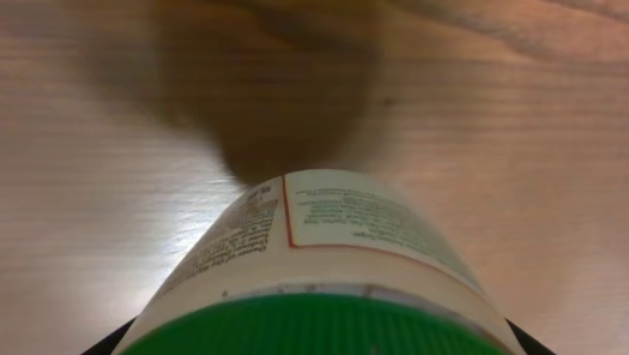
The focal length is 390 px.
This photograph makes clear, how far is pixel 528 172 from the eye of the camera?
0.595 feet

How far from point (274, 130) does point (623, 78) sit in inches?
6.25

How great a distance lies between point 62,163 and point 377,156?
12.0 centimetres

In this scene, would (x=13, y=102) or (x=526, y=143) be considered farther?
(x=526, y=143)

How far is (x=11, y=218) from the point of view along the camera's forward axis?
0.141 metres

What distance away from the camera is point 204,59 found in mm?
138

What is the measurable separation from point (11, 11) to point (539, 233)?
0.772ft

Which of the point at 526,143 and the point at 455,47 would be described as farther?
the point at 526,143

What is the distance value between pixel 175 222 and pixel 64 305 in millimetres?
58

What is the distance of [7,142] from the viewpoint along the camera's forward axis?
0.438 ft

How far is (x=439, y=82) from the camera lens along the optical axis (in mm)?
159

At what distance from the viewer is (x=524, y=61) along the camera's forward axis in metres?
0.164

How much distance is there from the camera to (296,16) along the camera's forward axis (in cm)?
14.0

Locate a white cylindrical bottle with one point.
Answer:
(327, 239)

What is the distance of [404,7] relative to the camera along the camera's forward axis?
147 millimetres

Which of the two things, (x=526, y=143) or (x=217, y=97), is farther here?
(x=526, y=143)

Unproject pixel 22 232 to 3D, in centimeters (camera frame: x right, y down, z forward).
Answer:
(-11.0, 2.1, 14.4)

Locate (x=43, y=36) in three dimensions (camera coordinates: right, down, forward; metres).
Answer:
(-0.089, -0.046, 0.126)
